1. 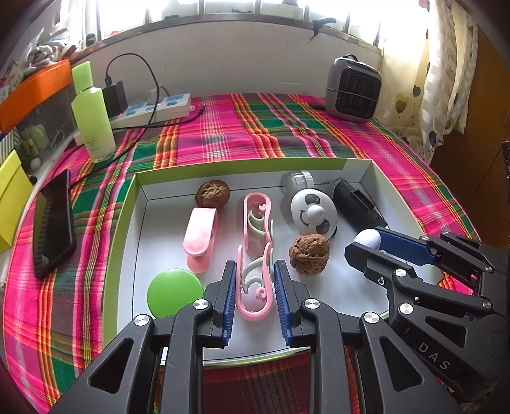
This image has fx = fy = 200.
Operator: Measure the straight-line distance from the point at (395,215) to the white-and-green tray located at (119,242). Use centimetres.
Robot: 23.6 centimetres.
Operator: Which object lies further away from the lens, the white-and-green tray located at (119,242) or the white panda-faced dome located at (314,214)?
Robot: The white panda-faced dome.
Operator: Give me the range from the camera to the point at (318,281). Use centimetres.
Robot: 13.3 centimetres.
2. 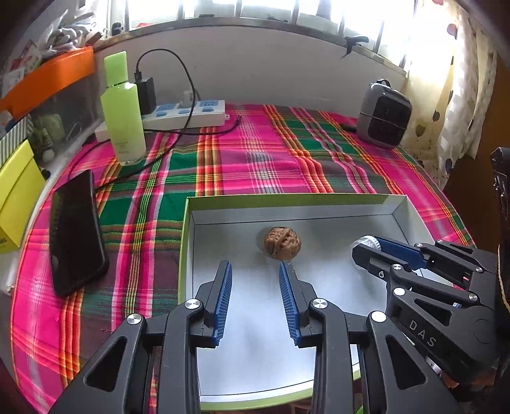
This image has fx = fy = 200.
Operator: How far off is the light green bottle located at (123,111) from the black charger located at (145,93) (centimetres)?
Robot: 11.7 centimetres.
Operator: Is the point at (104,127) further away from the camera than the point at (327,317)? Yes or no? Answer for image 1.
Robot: Yes.
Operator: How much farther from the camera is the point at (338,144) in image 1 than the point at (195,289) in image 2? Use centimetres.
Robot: 12.4 centimetres.
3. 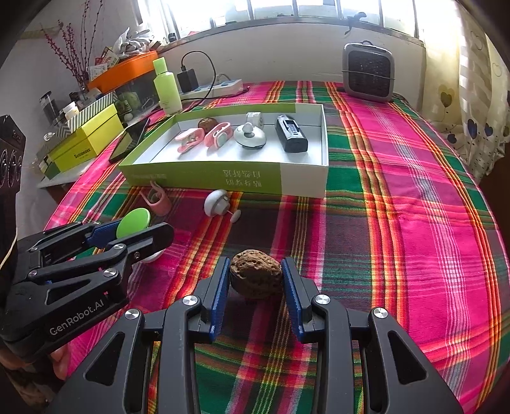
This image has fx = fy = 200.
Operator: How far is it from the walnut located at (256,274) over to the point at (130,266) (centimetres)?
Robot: 7.2 centimetres.
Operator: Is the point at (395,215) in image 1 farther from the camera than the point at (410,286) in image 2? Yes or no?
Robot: Yes.
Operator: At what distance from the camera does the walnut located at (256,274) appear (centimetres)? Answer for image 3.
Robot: 10.1 centimetres.
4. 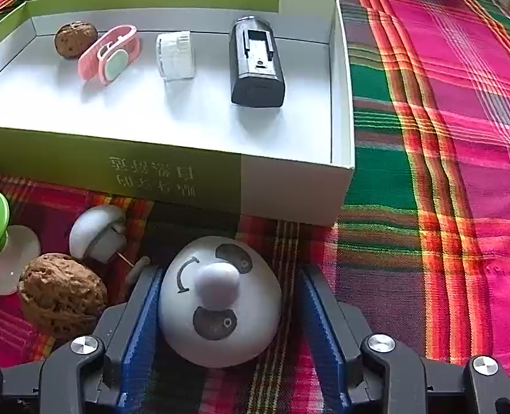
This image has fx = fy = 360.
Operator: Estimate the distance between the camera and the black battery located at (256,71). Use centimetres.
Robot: 16.8 centimetres.
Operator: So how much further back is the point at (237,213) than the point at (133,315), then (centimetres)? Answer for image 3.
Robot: 9.5 centimetres.
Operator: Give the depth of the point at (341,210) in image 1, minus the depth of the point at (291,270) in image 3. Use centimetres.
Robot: 6.8 centimetres.
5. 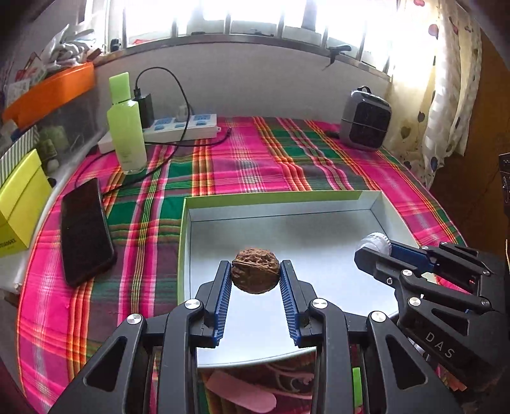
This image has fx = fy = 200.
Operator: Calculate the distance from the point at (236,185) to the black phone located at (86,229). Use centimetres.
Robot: 19.9 centimetres.
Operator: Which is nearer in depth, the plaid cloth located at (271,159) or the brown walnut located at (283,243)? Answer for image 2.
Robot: The brown walnut.
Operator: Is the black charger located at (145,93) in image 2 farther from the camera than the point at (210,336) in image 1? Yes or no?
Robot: Yes.
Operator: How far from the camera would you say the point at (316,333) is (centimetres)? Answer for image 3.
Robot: 6.3 centimetres.
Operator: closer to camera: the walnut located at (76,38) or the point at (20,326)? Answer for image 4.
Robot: The point at (20,326).
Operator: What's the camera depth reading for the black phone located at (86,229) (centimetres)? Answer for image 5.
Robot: 16.6 centimetres.
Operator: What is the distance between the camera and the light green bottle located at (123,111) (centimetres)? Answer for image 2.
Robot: 16.8 centimetres.
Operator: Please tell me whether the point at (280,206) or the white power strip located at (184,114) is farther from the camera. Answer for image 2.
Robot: The white power strip located at (184,114).
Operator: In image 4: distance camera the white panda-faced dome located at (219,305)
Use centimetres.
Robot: 10.1 centimetres.
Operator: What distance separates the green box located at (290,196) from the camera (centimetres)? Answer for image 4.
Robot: 12.9 centimetres.
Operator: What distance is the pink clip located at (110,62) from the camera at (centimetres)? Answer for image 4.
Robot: 18.6 centimetres.
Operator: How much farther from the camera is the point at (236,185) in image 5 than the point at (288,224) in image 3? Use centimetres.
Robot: 9.7 centimetres.
